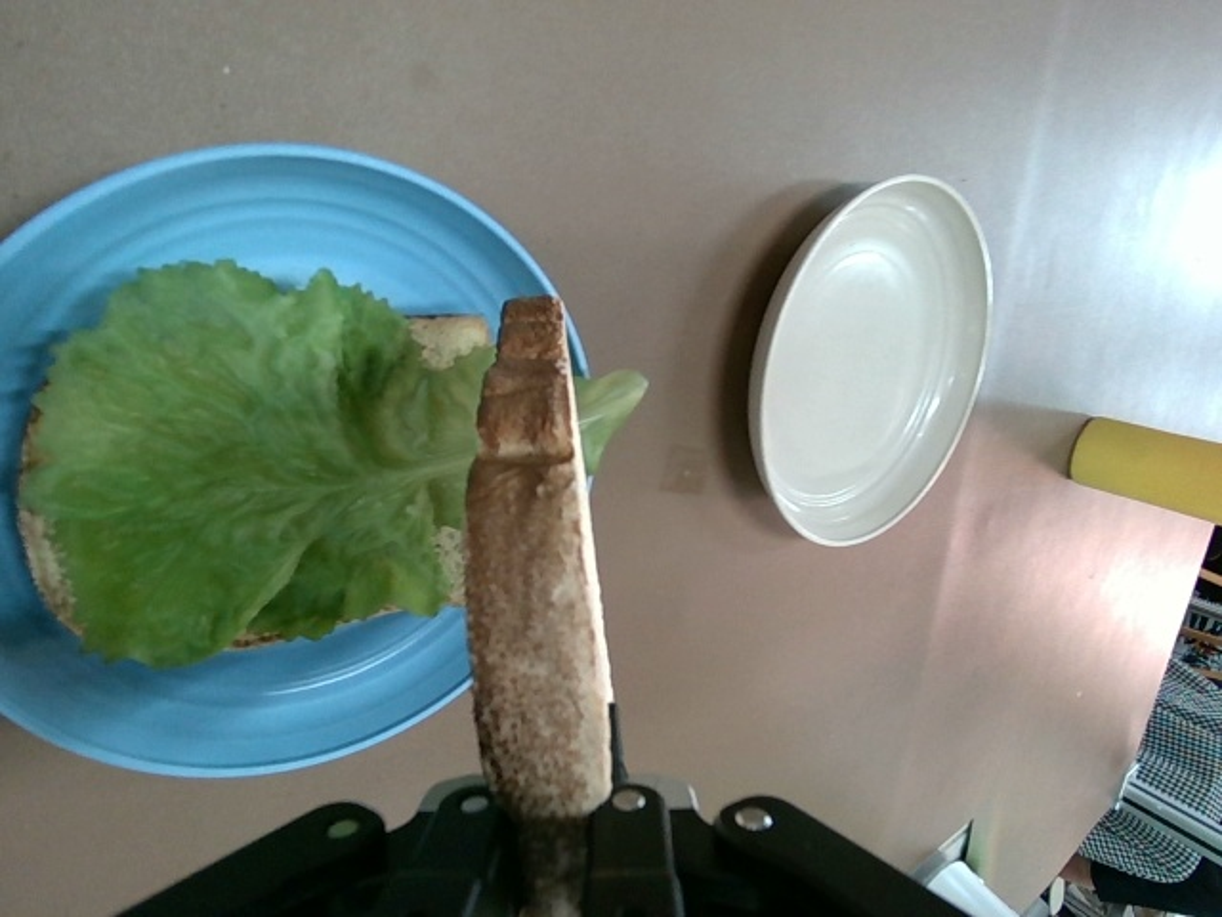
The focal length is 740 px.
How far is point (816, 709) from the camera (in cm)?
51.5
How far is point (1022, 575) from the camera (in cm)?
68.2
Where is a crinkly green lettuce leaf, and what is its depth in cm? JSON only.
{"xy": [231, 449], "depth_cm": 20.5}
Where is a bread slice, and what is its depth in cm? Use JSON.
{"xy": [445, 344], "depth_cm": 25.2}
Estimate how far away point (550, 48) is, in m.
0.265
